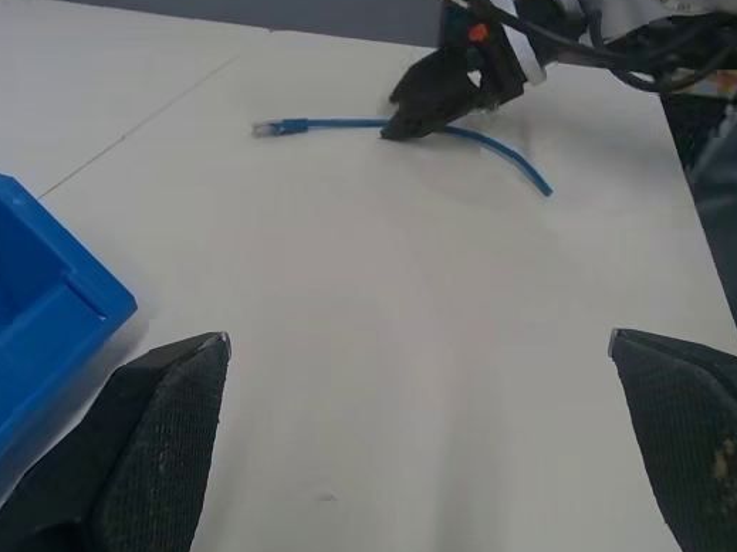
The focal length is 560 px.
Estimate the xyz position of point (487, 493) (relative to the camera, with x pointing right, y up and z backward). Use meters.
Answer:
(0.043, -0.079, -0.199)

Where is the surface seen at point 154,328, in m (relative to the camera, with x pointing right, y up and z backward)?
(-0.094, -0.023, -0.245)

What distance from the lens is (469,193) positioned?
355 millimetres

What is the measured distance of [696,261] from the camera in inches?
12.43

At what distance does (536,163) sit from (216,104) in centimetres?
24.6

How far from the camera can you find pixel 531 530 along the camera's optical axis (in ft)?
0.619

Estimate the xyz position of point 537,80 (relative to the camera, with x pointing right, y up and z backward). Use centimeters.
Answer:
(10.6, 12.3, -35.4)

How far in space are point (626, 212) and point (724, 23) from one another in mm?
116

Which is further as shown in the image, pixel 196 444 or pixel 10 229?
pixel 10 229

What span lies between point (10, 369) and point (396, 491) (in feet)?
0.445

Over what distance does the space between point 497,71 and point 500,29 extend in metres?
0.025

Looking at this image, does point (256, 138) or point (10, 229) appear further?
point (256, 138)

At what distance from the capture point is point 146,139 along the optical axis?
1.277ft

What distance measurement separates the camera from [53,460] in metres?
0.063

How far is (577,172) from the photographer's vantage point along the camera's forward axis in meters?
0.384

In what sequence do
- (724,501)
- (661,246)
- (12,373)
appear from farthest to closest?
1. (661,246)
2. (12,373)
3. (724,501)

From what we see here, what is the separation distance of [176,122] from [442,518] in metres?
0.338

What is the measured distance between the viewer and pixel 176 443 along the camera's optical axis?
2.99 inches

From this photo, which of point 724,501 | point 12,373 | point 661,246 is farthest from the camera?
point 661,246

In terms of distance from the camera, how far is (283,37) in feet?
1.883

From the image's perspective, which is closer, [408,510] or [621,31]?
[408,510]

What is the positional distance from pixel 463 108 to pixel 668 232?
151mm

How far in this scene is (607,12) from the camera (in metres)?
0.328
